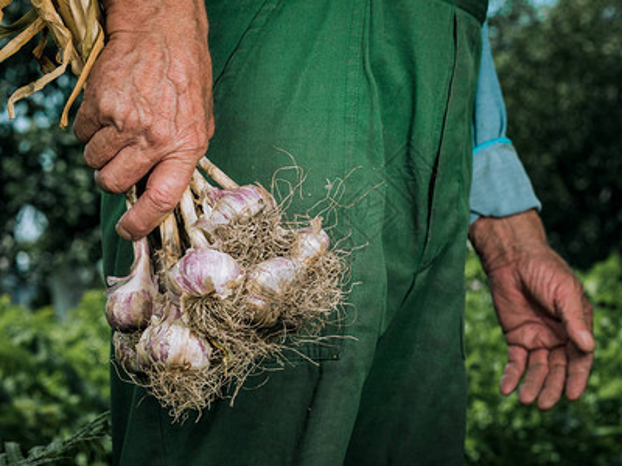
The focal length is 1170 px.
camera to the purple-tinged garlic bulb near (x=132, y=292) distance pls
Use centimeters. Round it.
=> 93 centimeters
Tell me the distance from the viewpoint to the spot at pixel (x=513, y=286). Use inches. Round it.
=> 52 inches
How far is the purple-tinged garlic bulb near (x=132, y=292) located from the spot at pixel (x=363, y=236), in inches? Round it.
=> 8 inches
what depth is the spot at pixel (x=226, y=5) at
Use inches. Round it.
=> 40 inches
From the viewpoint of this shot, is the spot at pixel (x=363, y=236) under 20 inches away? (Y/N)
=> N
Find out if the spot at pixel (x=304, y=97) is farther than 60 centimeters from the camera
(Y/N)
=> Y
